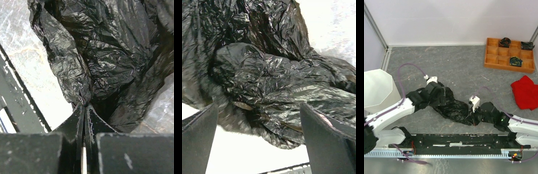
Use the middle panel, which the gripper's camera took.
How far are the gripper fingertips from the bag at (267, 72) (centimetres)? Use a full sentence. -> Measured from the fingertips, the bag at (267, 72) is 7.5 cm away.
